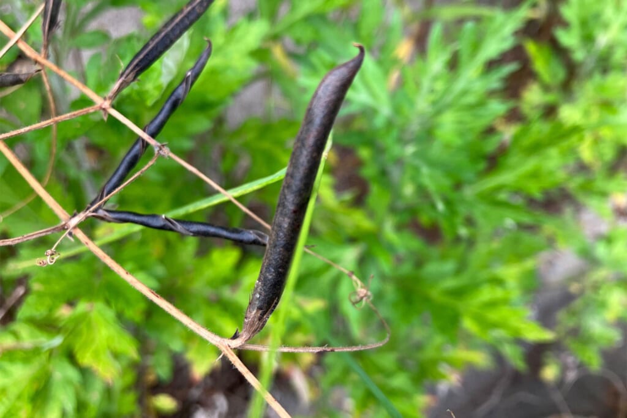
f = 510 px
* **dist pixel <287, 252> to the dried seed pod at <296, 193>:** 0.010 metres.
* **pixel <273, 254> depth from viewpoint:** 0.081 metres.
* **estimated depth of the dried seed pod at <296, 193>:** 0.076 metres.
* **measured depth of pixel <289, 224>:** 0.078 metres.
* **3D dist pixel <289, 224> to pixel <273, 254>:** 0.006 metres.
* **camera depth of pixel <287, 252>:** 0.080 metres.
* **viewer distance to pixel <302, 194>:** 0.076 metres.
